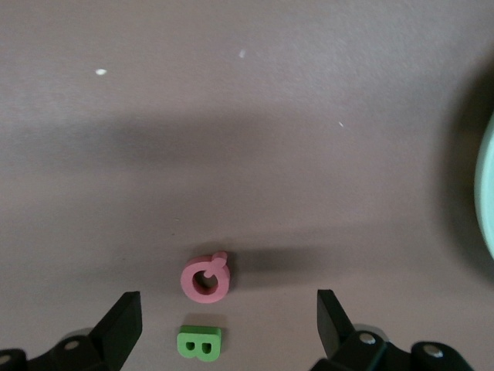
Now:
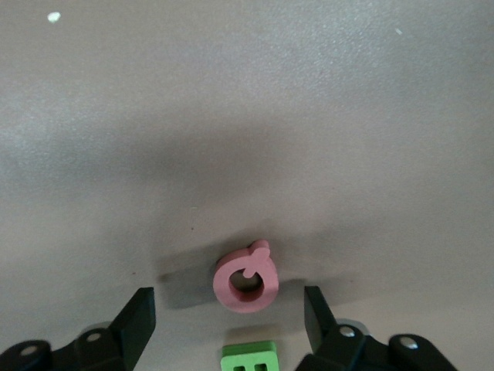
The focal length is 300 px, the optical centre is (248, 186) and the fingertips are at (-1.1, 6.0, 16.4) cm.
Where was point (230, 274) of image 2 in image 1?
[194, 273]
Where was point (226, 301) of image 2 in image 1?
[188, 292]
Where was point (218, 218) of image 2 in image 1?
[192, 230]
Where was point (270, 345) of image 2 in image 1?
[216, 330]
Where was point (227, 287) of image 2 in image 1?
[190, 282]
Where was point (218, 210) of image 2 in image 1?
[194, 224]
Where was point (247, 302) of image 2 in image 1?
[204, 295]
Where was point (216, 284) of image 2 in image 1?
[183, 278]
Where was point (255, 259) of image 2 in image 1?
[214, 265]
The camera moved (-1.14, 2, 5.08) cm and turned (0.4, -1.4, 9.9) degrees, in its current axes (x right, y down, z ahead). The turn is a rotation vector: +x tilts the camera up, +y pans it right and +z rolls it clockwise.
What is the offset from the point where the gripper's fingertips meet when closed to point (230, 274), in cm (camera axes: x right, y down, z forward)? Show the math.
Same point in image 1: (194, 273)
Lens distortion: small
Without the rotation = (194, 273) rotated by (-0.4, 1.4, -9.9) degrees = (217, 282)
Shift in x = 217 - 230 = -13 px
Pixels from centre = 217 - 248 = -31 px
Depth = (focal length × move right - pixels from centre × move ahead) / shift = (300 × (-1.14) - (-31) × 5.08) / (-13) = (-342 - (-157.48)) / (-13) = -184.52 / (-13) = 14.2 cm
Right of the camera = (x - centre x) × depth / focal length = (230 - 248) × 14.2 / 300 = -0.9 cm
Down from the camera = (y - centre y) × depth / focal length = (274 - 186) × 14.2 / 300 = 4.2 cm
From the fingertips = (right, down, depth) - fingertips = (-0.9, 4.2, 14.2) - (-1.1, 6.0, 16.4) = (0.2, -1.8, -2.2) cm
Between the fingers? no
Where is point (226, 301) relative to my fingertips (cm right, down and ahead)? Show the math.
Same point in image 1: (188, 292)
Lens distortion: small
Without the rotation = (188, 292) rotated by (-0.4, 1.4, -9.9) degrees = (215, 302)
Shift in x = 215 - 226 = -11 px
Pixels from centre = 215 - 248 = -33 px
Depth = (focal length × move right - pixels from centre × move ahead) / shift = (300 × (-1.14) - (-33) × 5.08) / (-11) = (-342 - (-167.64)) / (-11) = -174.36 / (-11) = 15.9 cm
Right of the camera = (x - centre x) × depth / focal length = (226 - 248) × 15.9 / 300 = -1.2 cm
Down from the camera = (y - centre y) × depth / focal length = (301 - 186) × 15.9 / 300 = 6.1 cm
From the fingertips = (right, down, depth) - fingertips = (-1.2, 6.1, 15.9) - (-1.1, 6.0, 16.4) = (-0.1, 0.1, -0.5) cm
Between the fingers? yes
